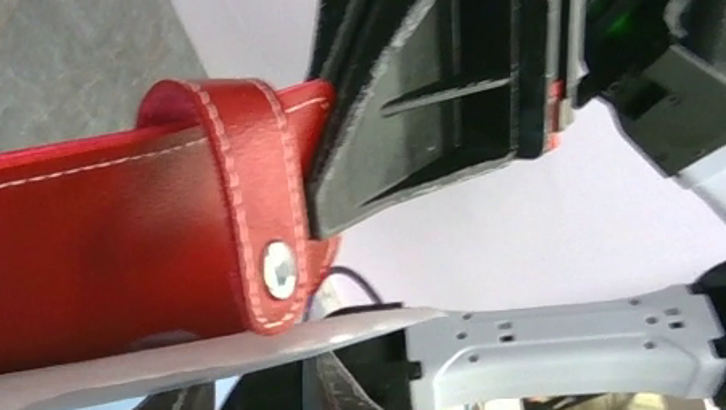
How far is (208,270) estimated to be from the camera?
0.417ft

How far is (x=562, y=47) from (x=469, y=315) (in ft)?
1.02

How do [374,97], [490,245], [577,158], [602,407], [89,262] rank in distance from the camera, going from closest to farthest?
[89,262] → [374,97] → [577,158] → [490,245] → [602,407]

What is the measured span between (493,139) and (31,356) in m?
0.14

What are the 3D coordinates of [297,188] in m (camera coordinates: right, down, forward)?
(-0.012, -0.003, 0.121)

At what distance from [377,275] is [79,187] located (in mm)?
732

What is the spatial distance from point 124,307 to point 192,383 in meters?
0.02

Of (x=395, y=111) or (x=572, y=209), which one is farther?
(x=572, y=209)

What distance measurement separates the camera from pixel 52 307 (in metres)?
0.11

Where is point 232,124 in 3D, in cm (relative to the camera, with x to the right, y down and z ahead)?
(-2.1, -1.3, 11.0)

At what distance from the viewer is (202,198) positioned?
0.12 meters

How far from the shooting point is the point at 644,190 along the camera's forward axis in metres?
0.75

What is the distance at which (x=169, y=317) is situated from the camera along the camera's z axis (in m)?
0.12

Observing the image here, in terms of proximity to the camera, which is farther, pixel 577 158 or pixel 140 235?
pixel 577 158

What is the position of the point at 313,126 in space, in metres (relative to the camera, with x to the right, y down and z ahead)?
(-0.012, -0.018, 0.164)

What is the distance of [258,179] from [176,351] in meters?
0.04

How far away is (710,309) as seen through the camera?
1.536 feet

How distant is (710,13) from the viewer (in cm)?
27.7

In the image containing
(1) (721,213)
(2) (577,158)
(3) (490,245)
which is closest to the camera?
(1) (721,213)

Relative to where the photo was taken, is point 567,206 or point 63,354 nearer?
point 63,354

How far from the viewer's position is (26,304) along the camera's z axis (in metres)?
0.11

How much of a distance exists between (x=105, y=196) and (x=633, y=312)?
43.0 cm

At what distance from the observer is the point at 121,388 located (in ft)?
0.35
